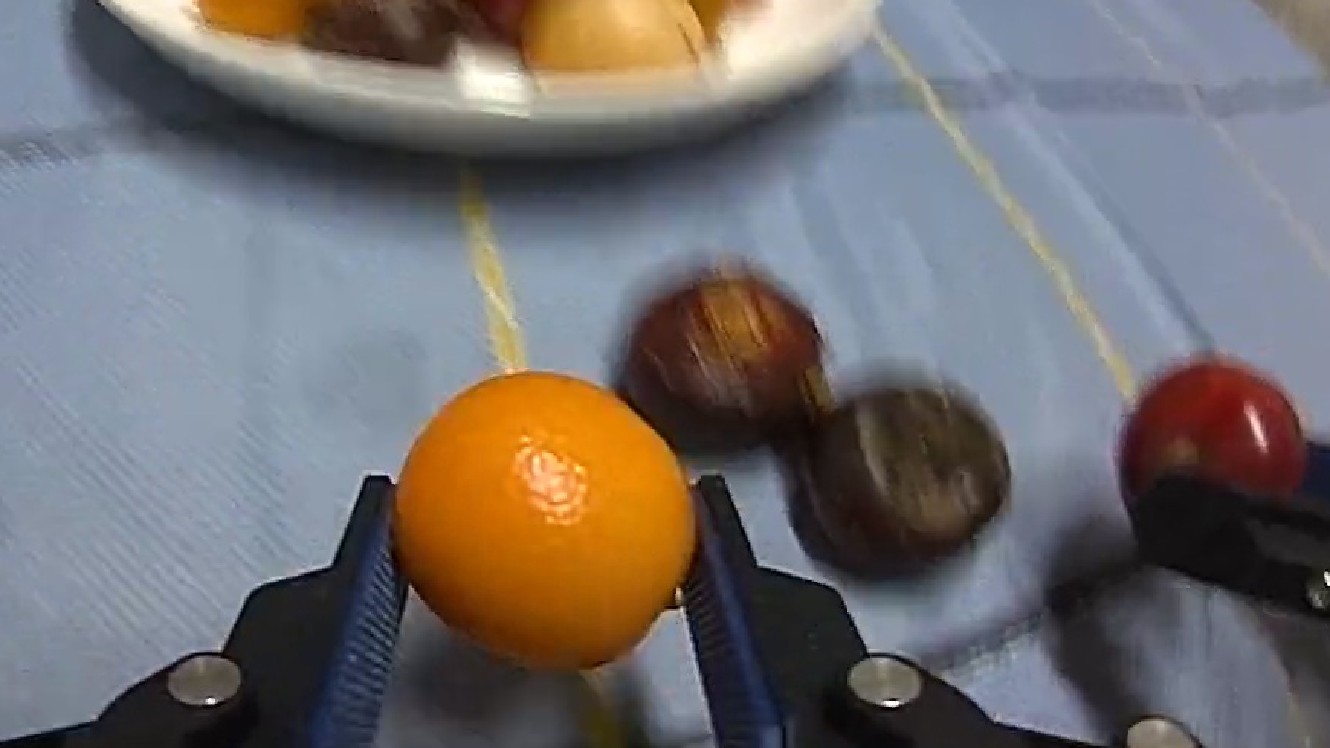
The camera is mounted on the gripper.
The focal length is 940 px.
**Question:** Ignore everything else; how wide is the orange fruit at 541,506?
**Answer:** About 3.5 cm, judging by the image.

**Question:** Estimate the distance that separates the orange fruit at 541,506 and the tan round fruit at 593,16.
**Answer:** My estimate is 14.6 cm.

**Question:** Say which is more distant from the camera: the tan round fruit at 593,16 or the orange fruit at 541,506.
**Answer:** That's the tan round fruit.

